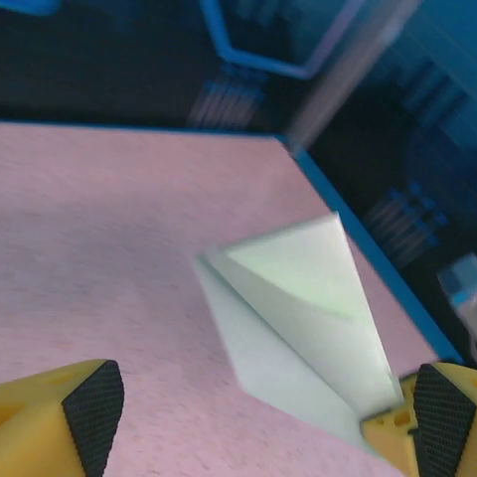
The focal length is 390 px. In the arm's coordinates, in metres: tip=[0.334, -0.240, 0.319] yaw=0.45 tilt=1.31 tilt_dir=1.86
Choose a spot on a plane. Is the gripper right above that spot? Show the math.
Plane: at (292, 328)
Where the gripper would land: below the image
Gap right in the image ≈ 0.064 m
Gap up in the image ≈ 0.080 m
Image right, in the arm's axes = (cos(yaw), sin(yaw)) = (cos(0.45), sin(0.45)) = (0.900, 0.435)
Image up, in the arm's axes = (-sin(yaw), cos(yaw)) = (-0.435, 0.900)
Move = gap right * image right + gap up * image up = 0.064 * (0.900, 0.435) + 0.080 * (-0.435, 0.900) = (0.023, 0.100) m
Target = tip + move = (0.334, -0.240) + (0.023, 0.100) = (0.357, -0.140) m
Length of the move = sqrt(0.023^2 + 0.100^2) = 0.103 m
Lined up (within 0.02 m)? 0.103 >= 0.02, so no
